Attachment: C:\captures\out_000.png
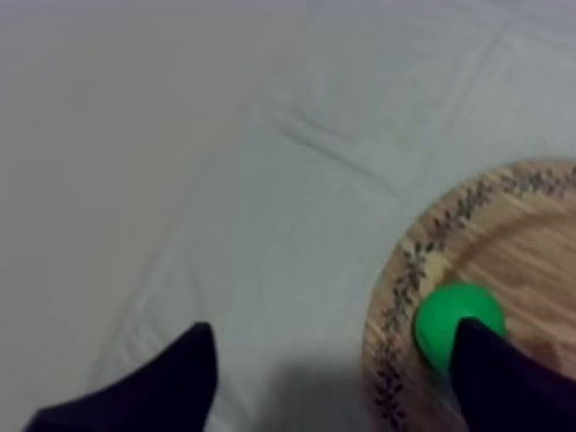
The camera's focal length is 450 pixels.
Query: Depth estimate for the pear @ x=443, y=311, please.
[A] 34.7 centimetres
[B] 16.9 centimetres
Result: A
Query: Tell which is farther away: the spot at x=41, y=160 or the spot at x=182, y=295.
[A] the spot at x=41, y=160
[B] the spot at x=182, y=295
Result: B
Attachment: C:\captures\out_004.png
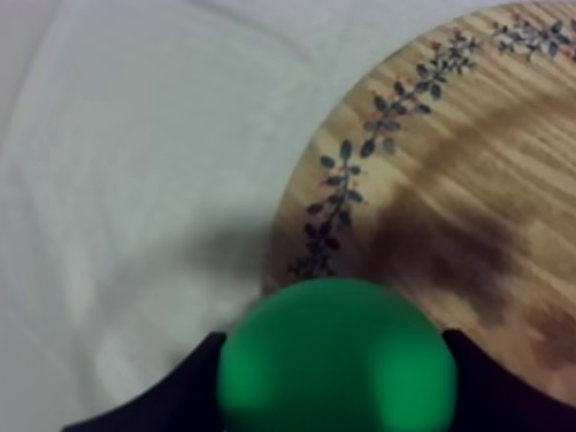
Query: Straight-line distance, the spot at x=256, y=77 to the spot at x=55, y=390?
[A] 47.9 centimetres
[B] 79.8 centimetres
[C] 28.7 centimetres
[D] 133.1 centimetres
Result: C
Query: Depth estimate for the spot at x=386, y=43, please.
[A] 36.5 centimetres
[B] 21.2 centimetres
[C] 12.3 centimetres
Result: B
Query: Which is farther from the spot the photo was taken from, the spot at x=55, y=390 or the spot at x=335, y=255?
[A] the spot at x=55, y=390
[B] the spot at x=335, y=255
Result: A
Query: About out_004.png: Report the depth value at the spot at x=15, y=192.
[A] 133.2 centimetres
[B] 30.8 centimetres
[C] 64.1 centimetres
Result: B
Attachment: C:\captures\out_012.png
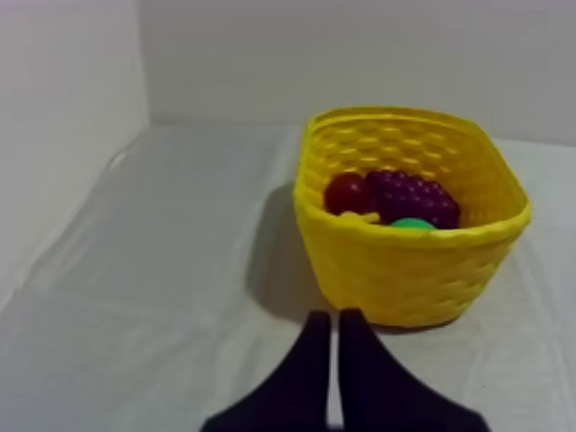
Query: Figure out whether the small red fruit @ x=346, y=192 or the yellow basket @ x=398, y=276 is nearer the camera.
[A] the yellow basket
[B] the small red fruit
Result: A
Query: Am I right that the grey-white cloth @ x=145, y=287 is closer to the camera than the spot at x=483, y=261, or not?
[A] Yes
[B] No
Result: B
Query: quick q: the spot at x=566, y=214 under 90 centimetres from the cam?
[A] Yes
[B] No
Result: A
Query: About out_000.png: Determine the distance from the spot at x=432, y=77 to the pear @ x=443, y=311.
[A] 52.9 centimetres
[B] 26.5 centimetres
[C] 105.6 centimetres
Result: B
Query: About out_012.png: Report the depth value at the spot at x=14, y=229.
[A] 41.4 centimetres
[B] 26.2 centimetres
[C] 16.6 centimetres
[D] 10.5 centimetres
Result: A
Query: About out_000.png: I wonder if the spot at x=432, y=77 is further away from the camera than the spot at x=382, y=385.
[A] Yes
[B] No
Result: A
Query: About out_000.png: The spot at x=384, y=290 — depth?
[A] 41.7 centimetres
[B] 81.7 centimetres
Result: A
